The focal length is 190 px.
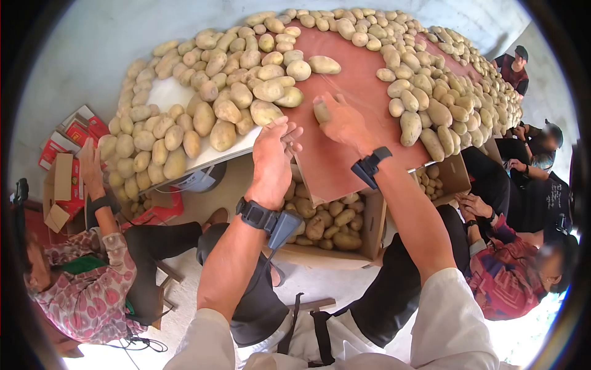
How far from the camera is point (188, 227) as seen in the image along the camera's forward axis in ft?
2.306

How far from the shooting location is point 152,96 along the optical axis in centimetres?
47.2

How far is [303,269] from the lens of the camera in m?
0.780

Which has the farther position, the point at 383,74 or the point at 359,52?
the point at 359,52

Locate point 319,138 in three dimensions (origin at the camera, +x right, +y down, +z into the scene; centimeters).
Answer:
(6.1, -12.5, 47.4)

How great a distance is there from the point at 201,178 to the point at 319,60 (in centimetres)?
57.9

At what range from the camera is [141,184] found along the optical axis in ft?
1.317

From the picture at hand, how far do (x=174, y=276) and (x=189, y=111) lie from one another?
0.783 m

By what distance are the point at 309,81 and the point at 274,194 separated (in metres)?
0.379

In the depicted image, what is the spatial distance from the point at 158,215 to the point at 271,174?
26.16 inches

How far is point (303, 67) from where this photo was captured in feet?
1.412

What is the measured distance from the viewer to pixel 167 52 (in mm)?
462

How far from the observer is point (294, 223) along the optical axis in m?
0.287

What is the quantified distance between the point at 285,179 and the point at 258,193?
0.055 m

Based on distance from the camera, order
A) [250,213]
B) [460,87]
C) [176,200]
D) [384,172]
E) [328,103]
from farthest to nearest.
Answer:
[176,200] > [460,87] > [328,103] > [384,172] > [250,213]

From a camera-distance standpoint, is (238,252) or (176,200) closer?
(238,252)

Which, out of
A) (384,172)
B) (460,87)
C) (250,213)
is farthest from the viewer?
(460,87)

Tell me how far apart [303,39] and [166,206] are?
0.863 metres

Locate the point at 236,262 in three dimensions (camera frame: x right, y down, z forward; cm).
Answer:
(-9.7, 12.3, 28.0)

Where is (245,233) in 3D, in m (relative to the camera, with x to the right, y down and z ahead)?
(-0.079, 0.072, 0.283)

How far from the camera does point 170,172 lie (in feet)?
1.308

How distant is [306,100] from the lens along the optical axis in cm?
46.7

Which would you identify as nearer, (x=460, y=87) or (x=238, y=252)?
(x=238, y=252)
